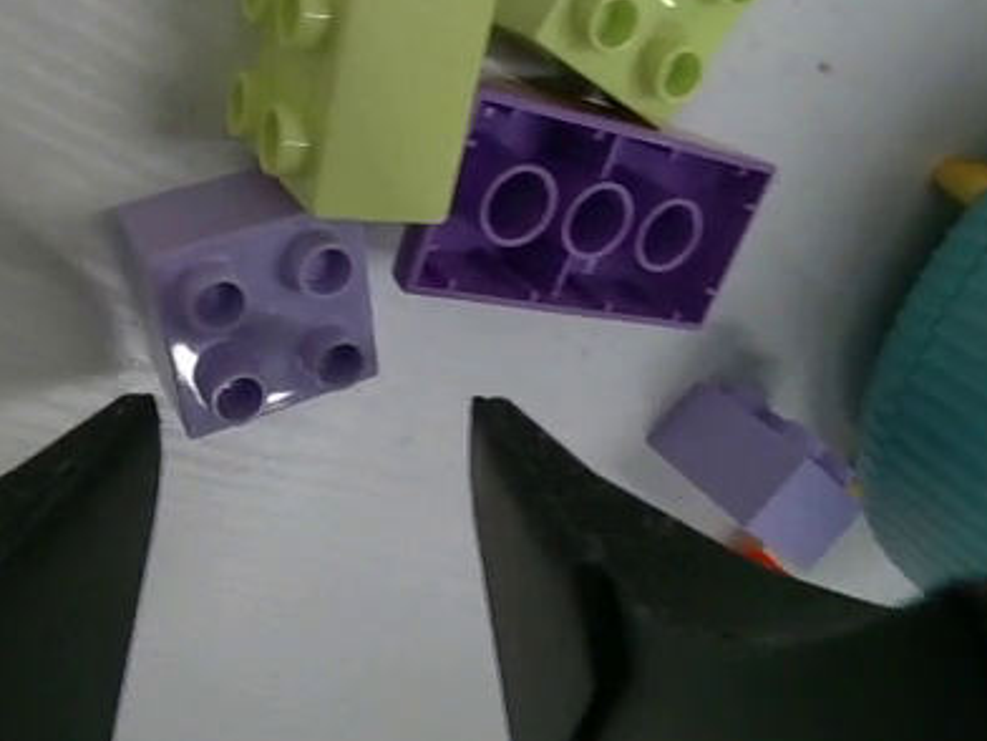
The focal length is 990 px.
1. Explaining to a person looking back at the camera: is the upturned purple rectangular plastic brick at [587, 225] on their right or left relative to the small lilac square plastic brick at [253, 303]?
left
2. A stop to keep the upturned purple rectangular plastic brick at [587, 225] from being shoved away by the gripper should go on which side of the upturned purple rectangular plastic brick at [587, 225], right or left, in the camera's view?
right
